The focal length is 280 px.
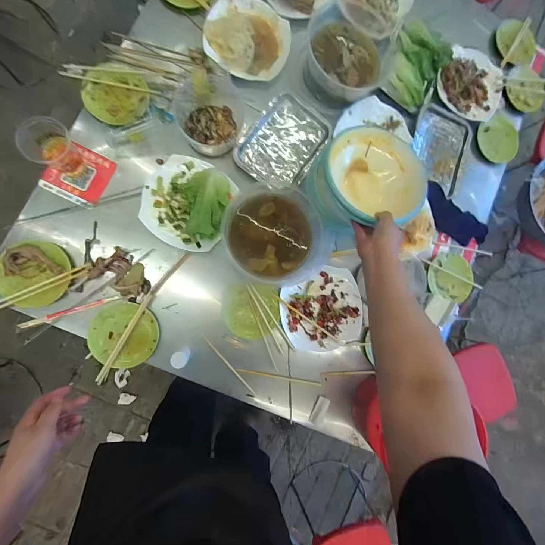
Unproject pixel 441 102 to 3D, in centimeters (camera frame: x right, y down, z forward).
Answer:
(48.2, -48.7, 81.1)

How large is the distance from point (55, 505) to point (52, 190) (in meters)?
1.14

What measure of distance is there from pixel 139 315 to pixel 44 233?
0.27 m

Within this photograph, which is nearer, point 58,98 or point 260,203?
point 260,203

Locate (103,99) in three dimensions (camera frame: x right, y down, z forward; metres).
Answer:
(-0.398, -0.408, 0.670)

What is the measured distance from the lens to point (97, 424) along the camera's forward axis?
1.10 metres

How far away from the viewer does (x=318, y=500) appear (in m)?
1.16

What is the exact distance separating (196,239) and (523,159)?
1515 millimetres

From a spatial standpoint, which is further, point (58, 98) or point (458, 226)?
point (58, 98)

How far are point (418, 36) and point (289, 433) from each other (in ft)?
4.70

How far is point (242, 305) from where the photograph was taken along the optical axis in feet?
2.30

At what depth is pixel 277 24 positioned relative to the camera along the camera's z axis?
2.346ft

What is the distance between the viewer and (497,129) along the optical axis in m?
0.83

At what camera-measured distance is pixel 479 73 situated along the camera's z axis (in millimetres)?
835

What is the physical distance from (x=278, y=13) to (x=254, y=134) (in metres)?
0.32

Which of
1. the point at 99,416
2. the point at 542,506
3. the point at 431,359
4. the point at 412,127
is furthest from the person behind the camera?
the point at 542,506

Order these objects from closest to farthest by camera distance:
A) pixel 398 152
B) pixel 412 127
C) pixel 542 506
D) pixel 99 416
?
pixel 398 152
pixel 412 127
pixel 99 416
pixel 542 506

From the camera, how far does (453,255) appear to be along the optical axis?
0.81 metres

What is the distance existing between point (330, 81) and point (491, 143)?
0.52m

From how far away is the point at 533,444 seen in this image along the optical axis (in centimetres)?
122.6

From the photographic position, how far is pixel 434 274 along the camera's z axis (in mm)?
789

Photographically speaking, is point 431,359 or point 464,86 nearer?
point 431,359

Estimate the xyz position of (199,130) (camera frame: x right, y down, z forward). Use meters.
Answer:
(-0.179, -0.348, 0.695)
